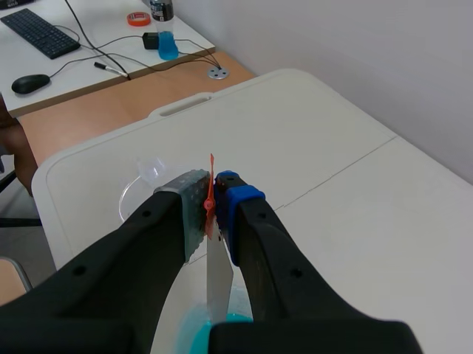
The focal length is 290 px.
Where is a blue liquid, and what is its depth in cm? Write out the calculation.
Location: (168, 51)
Edge pixels: (168, 32), (168, 60)
Size in the image = 60 - 32 = 28 px
Physical size ≈ 8.9 cm
Distance = focal length × physical size / size in the image = 290 × 8.9 / 28 = 92.2 cm
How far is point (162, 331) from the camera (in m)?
0.309
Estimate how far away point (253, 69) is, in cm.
96.5
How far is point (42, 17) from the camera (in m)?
1.139
